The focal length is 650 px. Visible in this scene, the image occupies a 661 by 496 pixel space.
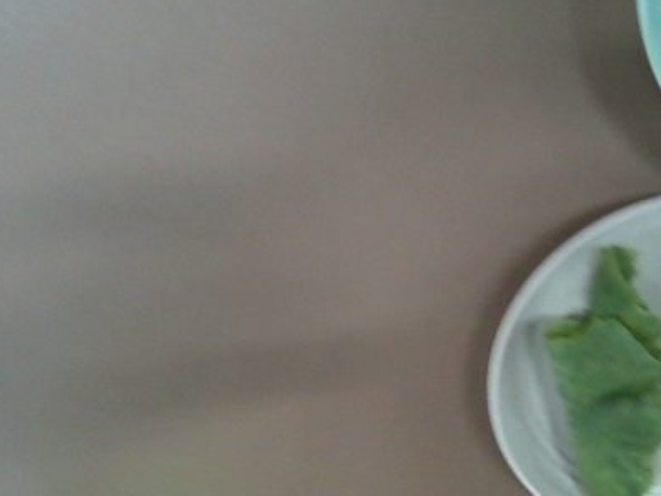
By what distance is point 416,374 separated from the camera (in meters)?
0.351

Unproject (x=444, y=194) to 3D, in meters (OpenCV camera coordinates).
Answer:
(0.055, -0.026, 0.314)

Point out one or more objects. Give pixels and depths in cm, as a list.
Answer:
- lettuce (611, 407): 31.6 cm

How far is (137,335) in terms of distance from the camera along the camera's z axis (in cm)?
36.6

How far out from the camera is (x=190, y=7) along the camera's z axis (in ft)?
0.986

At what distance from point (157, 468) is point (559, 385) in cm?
24.5

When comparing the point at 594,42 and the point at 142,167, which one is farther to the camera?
the point at 142,167

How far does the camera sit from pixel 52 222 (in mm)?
349

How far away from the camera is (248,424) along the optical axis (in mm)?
378

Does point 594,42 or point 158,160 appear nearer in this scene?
point 594,42

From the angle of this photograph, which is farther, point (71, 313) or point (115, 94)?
point (71, 313)

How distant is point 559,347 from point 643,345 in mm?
42

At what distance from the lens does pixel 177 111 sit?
31.8 centimetres

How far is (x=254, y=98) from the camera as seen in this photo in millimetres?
311

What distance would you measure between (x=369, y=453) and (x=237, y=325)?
108 mm

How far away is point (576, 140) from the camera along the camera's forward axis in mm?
296

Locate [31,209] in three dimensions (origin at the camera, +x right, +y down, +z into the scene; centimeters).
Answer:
(-15.4, -1.9, 34.8)

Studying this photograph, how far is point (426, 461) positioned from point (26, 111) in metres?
0.282
